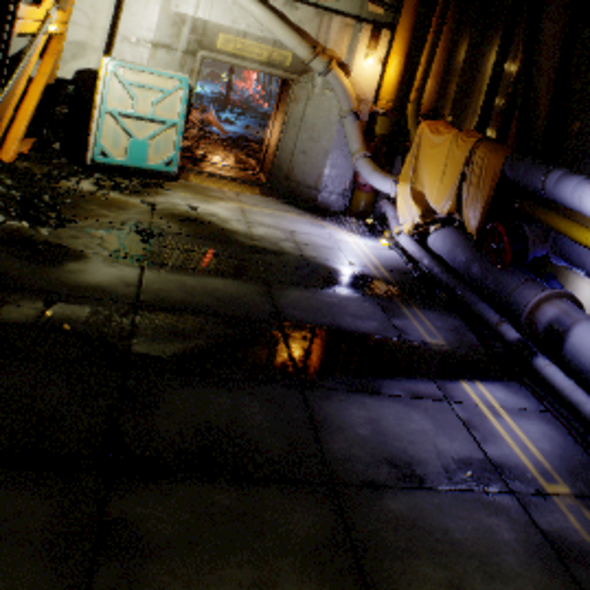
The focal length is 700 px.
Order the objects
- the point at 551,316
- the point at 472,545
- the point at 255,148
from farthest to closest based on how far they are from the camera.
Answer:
1. the point at 255,148
2. the point at 551,316
3. the point at 472,545

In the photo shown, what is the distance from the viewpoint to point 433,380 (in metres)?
7.61

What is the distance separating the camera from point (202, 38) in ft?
46.1

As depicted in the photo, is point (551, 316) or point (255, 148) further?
point (255, 148)

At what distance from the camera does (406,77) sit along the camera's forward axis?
14233 millimetres

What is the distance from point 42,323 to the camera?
706 centimetres

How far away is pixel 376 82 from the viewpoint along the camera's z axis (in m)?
14.4

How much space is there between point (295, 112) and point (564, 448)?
1021 centimetres

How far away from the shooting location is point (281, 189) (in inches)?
608

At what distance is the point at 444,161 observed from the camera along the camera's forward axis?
12408 millimetres

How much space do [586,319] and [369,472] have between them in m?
3.99

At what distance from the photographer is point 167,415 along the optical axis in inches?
234

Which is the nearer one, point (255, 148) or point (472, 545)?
point (472, 545)

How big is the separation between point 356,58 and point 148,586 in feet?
39.0

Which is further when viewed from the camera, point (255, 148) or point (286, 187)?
point (255, 148)

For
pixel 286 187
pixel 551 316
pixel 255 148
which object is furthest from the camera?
pixel 255 148

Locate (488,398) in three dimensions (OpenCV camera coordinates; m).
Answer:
(2.04, 1.06, 7.45)

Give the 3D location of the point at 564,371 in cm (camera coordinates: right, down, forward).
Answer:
(322, 92, 824)

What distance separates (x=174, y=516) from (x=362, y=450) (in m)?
1.69

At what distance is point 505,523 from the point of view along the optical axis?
17.7 ft

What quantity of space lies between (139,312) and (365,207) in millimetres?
8149

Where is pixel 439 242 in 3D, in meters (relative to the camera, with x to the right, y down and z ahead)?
(2.55, -0.93, 12.21)

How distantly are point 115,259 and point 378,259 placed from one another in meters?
4.55
